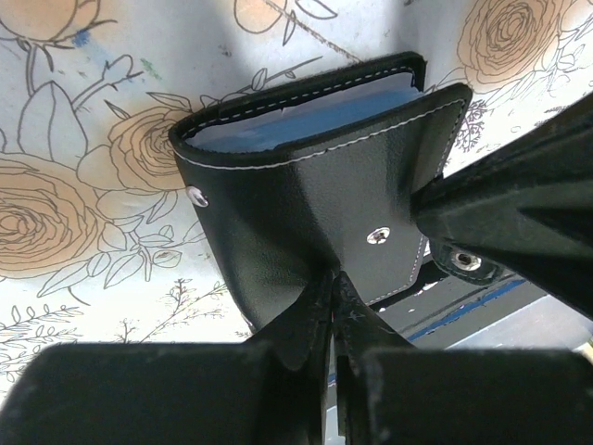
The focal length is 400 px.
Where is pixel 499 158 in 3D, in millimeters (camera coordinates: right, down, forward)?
(49, -15, 91)

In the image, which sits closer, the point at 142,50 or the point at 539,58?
the point at 142,50

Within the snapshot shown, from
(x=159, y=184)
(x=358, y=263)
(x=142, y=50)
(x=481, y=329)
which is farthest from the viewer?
(x=481, y=329)

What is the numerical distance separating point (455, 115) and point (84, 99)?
91 mm

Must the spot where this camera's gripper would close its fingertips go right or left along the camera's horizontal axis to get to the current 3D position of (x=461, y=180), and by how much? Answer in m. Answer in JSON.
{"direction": "right", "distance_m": 0.030}

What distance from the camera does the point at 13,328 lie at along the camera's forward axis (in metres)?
0.133

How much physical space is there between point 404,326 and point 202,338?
136mm

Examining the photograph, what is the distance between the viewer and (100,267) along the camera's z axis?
0.414 feet

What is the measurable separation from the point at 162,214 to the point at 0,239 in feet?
0.127

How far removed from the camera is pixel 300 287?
0.139 metres

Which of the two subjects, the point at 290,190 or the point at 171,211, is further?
the point at 171,211

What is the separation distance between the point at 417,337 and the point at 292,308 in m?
0.193

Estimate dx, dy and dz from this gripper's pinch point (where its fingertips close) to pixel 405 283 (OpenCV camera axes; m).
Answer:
(0.036, 0.007, 0.025)

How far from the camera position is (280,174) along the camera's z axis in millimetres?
95

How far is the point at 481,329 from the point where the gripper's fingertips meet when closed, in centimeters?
22.4

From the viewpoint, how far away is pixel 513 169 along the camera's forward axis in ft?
0.280

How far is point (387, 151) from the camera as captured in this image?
0.104 metres

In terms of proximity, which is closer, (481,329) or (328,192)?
(328,192)

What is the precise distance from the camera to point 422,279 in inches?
8.49

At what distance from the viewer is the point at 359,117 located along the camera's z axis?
0.344 ft

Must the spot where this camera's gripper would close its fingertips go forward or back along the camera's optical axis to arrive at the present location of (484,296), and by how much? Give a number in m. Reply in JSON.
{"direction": "forward", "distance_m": 0.116}

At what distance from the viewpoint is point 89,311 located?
0.457ft

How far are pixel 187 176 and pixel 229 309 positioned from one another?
83 millimetres

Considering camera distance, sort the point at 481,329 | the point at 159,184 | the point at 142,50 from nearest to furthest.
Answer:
the point at 142,50, the point at 159,184, the point at 481,329

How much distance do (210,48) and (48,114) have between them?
0.037 m

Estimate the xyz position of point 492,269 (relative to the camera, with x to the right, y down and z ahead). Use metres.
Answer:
(0.063, 0.015, 0.121)

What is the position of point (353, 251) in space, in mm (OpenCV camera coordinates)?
(20, 10, 134)
